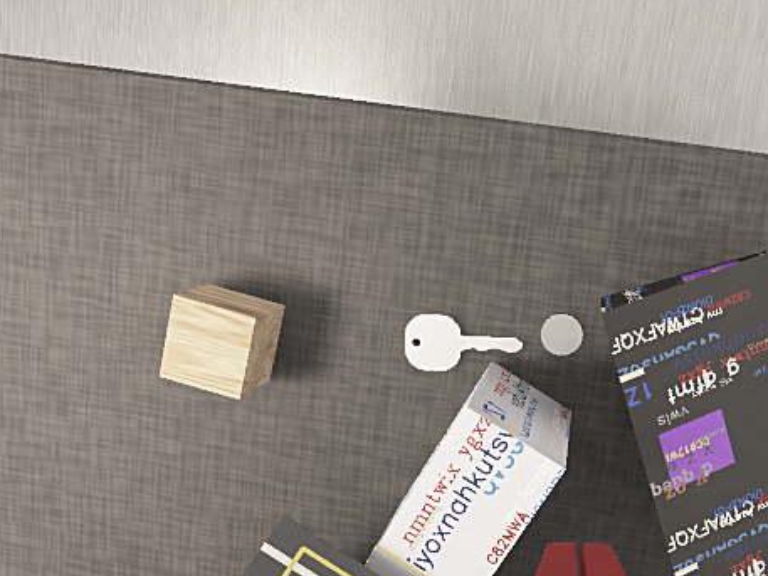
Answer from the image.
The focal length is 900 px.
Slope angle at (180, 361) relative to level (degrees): 0°
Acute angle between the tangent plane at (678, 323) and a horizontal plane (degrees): 29°
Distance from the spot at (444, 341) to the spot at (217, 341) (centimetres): 10.0 cm
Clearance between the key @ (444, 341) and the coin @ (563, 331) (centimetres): 0.9 cm
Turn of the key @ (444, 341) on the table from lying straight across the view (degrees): 0°
